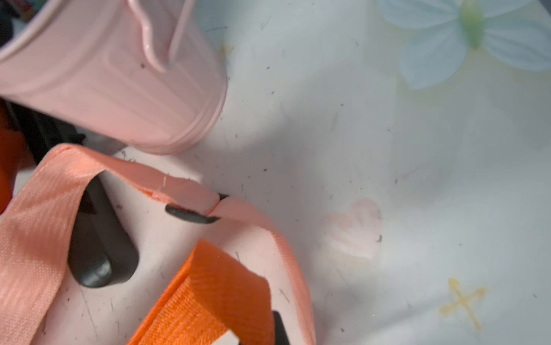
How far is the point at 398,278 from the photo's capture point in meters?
0.157

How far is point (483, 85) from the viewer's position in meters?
0.167

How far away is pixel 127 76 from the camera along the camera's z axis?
104 mm

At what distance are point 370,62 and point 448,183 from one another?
85 mm

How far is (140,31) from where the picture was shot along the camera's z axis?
9.8 cm

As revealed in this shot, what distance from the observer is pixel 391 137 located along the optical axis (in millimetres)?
169

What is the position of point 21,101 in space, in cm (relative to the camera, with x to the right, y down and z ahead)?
(-10.3, -2.7, 9.8)

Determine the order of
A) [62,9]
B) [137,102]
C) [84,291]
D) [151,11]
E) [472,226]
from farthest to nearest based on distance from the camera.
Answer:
[84,291], [472,226], [137,102], [151,11], [62,9]

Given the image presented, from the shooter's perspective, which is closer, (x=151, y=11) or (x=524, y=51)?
(x=151, y=11)

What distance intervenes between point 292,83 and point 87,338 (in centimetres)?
22.3

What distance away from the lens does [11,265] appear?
0.413 feet

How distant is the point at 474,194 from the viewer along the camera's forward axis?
0.159 metres

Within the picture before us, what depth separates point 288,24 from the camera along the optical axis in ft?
0.620

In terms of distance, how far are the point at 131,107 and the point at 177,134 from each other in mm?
43

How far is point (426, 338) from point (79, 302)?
230mm

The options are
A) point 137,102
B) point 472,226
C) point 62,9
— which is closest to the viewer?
point 62,9

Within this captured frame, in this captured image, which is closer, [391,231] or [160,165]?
[391,231]

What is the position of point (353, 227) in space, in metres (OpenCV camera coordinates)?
(0.047, 0.032, 0.163)

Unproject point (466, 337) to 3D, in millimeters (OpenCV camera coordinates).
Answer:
(104, 84, 148)

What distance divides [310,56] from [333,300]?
5.87 inches

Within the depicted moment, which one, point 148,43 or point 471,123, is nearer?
point 148,43

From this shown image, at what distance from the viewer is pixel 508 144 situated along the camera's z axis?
160 mm

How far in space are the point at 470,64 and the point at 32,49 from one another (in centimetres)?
21.9
